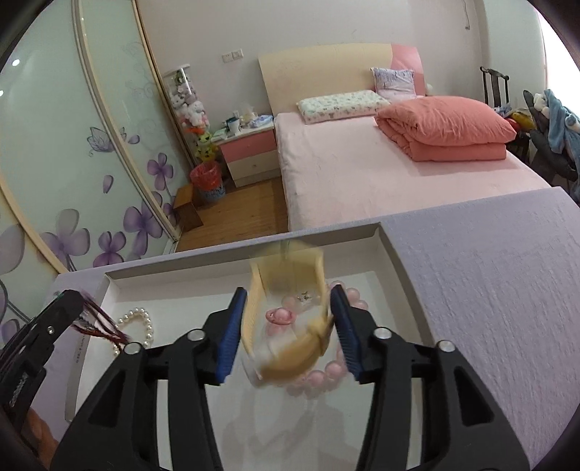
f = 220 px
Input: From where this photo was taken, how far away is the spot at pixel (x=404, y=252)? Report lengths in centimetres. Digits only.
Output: 19
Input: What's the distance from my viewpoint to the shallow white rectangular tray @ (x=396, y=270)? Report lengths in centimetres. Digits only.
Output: 15
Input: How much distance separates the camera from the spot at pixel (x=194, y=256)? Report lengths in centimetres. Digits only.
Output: 21
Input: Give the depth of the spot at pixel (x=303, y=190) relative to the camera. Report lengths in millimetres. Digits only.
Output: 853
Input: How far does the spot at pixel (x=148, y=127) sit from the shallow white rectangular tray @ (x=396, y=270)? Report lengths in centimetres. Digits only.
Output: 180
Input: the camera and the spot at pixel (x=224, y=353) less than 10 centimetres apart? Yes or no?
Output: yes
